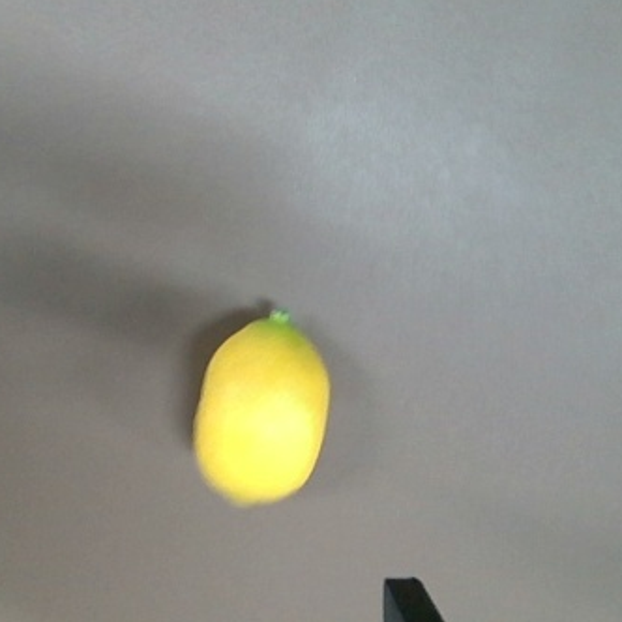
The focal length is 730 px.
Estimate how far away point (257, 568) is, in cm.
39.4
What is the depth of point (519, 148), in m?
0.34
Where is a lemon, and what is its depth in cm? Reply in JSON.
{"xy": [263, 398], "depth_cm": 31.5}
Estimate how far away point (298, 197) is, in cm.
34.8
